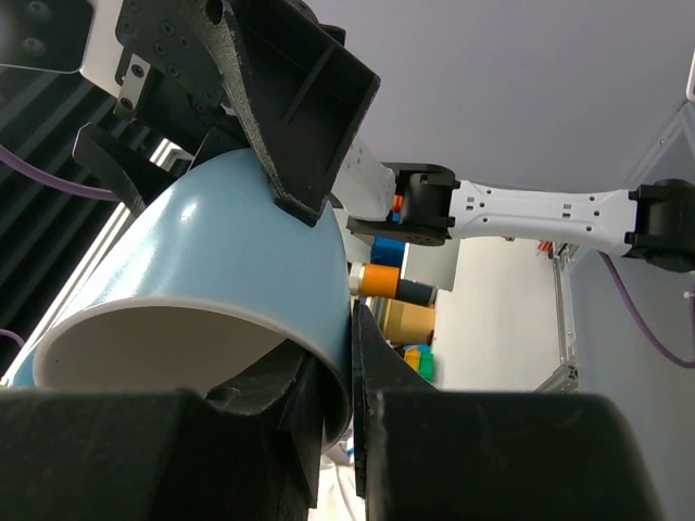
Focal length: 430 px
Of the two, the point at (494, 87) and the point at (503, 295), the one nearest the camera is the point at (494, 87).
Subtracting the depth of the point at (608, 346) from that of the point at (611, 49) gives -14.9 centimeters.
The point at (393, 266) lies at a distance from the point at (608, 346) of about 225.3 centimeters.
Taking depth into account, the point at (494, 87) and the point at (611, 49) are 16.5 centimeters apart.
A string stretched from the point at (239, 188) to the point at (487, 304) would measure 261.7 centimeters.
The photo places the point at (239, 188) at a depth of 12.9 centimeters.
